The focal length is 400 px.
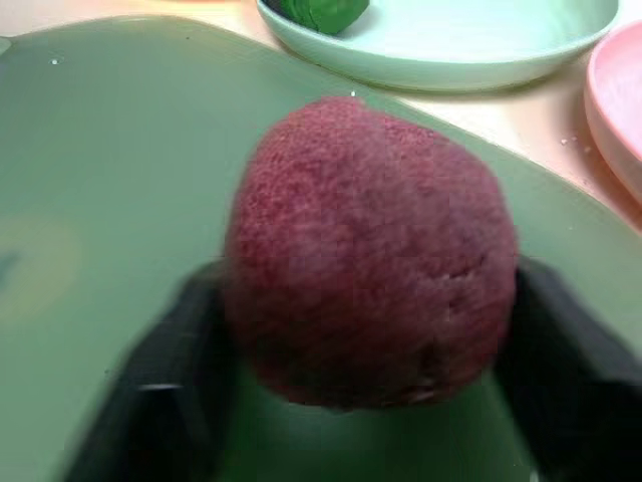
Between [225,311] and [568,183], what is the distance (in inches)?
5.25

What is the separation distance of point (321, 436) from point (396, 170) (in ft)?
0.16

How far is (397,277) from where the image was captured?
59 mm

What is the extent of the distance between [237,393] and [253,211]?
3.6cm

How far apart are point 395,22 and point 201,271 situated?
211 mm

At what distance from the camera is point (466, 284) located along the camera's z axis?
6.3cm

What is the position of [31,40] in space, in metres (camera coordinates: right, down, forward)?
(-0.159, -0.111, 0.218)

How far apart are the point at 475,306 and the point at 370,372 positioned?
0.065 feet

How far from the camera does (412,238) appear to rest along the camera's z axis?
0.199 feet

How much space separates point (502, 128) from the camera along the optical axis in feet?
0.54

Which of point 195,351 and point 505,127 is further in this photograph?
point 505,127

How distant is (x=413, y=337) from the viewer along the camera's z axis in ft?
0.20

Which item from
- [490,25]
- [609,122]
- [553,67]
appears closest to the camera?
[609,122]

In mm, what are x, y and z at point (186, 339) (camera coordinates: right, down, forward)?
(-21, 16, 65)

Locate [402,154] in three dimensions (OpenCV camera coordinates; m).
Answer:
(0.015, -0.015, 0.068)

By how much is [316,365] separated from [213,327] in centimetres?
2.1

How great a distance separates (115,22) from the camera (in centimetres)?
23.5

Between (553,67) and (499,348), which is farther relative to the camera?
(553,67)

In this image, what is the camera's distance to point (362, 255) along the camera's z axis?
0.06 metres

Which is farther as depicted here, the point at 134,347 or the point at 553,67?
the point at 553,67

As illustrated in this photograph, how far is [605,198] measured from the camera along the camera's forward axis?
140 mm

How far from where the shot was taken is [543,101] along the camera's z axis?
17.7 centimetres

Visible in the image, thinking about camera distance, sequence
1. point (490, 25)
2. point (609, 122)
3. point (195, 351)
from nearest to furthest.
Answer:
point (195, 351) → point (609, 122) → point (490, 25)
